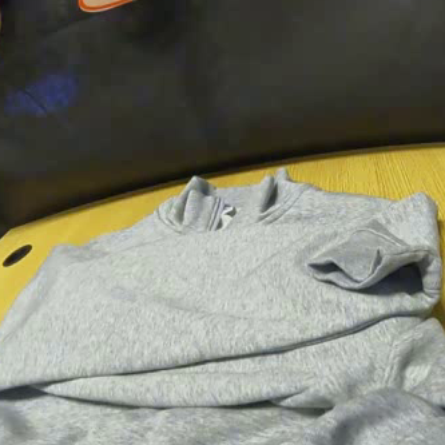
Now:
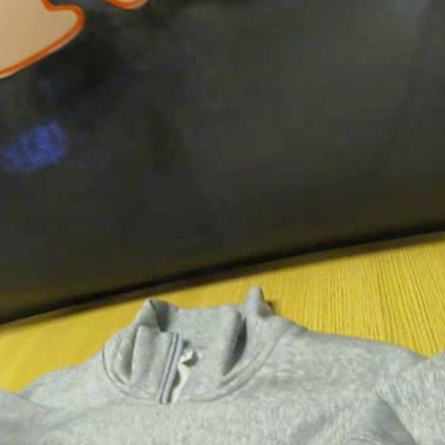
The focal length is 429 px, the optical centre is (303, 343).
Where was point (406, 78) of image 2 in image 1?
[401, 32]
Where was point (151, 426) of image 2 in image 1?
[204, 243]
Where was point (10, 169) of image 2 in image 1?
[84, 80]
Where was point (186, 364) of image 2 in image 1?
[227, 214]
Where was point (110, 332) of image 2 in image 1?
[157, 203]
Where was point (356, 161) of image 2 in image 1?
[360, 87]
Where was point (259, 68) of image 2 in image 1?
[294, 19]
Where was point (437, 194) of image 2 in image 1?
[419, 115]
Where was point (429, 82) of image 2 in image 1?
[417, 36]
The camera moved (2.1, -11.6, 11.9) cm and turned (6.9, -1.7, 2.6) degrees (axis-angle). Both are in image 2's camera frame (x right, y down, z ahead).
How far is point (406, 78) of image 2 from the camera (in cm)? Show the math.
Same point in image 1: (401, 32)
Lens distortion: too large to triangulate
Depth ≈ 30.1 cm
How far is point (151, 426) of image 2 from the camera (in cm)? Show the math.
Same point in image 1: (204, 243)
Lens distortion: too large to triangulate
Depth ≈ 26.8 cm
